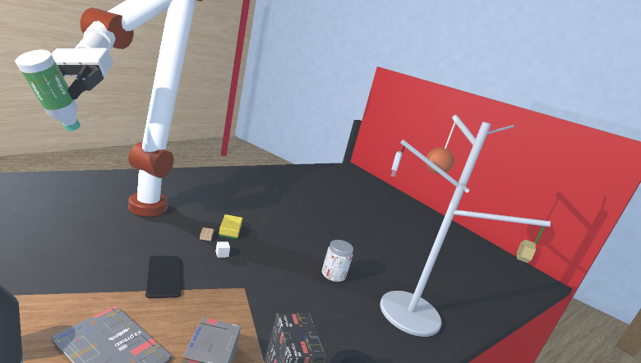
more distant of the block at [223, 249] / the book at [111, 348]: The block.
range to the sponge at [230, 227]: 111.8cm.
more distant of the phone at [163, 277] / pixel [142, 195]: Pixel [142, 195].
